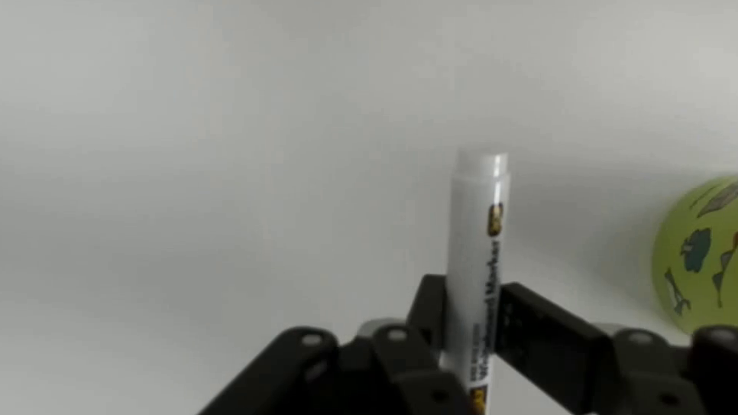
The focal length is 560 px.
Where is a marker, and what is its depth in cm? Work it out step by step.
Position in the image: (479, 186)
Endpoints: (446, 281), (500, 285)
Apparent size = sqrt((500 - 446)^2 + (285 - 281)^2) = 54 px
Physical size ≈ 1.4 cm
Depth = focal length * physical size / apparent size = 560 * 1.4 / 54 = 14.5 cm
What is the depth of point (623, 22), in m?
0.266
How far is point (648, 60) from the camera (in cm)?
26.6
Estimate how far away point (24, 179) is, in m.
0.307
